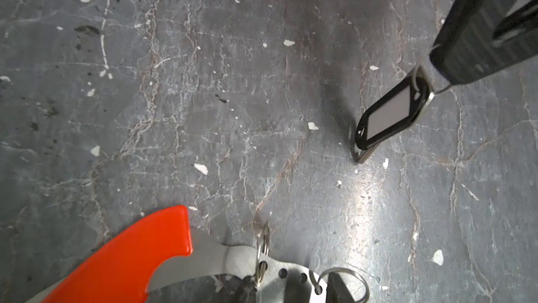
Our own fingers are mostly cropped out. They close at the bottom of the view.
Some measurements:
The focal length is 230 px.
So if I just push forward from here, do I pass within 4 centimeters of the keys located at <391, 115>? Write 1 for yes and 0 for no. 0
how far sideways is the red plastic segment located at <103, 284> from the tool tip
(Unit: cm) 7.0 centimeters left.
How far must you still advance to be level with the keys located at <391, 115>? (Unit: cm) 3.9 centimeters.
